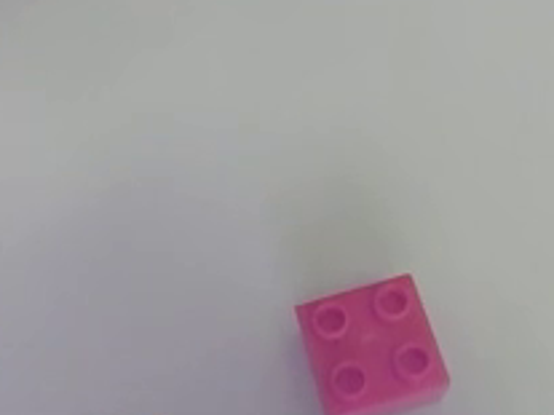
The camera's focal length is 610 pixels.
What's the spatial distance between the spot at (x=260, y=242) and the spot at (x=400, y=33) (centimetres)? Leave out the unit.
10.0
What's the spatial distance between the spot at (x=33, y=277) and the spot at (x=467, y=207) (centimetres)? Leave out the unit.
14.2
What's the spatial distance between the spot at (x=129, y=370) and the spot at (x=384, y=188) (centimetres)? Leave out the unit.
9.6
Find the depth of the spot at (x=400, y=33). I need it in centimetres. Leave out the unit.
22.3
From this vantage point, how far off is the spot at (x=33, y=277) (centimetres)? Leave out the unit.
19.2
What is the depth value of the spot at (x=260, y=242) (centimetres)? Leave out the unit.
18.6
